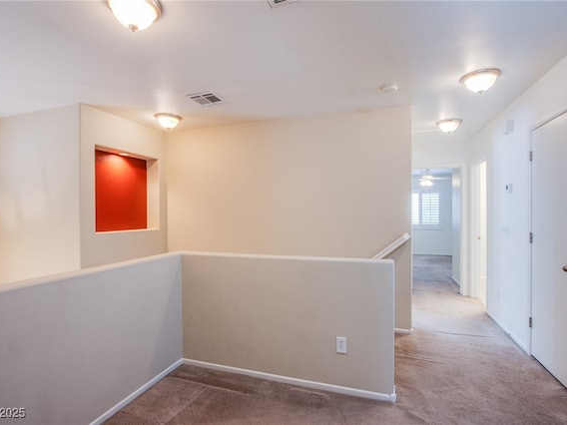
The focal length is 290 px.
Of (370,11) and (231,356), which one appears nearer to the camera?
(370,11)

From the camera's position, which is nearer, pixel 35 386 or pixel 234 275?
pixel 35 386

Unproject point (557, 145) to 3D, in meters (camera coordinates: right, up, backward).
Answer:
(2.27, 0.56, -2.38)

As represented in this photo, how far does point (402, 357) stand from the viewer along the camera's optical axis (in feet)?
9.19

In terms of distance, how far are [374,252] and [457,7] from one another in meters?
2.48

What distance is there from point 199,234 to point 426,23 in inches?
143

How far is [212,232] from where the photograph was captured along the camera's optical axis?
424 centimetres

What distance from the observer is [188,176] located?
14.3 ft

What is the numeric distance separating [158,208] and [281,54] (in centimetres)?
306

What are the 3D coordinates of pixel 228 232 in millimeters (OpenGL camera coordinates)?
(-787, -291, -4155)

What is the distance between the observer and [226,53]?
2211 mm

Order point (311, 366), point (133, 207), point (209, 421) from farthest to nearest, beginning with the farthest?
1. point (133, 207)
2. point (311, 366)
3. point (209, 421)

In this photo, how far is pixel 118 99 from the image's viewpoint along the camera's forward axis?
122 inches

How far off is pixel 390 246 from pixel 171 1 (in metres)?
2.98

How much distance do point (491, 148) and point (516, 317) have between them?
2.15 meters

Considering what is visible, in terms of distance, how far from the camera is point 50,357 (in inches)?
66.8

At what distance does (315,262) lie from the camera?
7.59ft

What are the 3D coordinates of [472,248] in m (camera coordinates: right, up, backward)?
(3.05, -0.59, -4.64)

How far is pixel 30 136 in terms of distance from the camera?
11.6 feet

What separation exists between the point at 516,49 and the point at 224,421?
11.0ft

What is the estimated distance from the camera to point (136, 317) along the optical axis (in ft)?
7.38

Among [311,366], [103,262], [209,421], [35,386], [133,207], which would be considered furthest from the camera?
[133,207]

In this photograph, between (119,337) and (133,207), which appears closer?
(119,337)
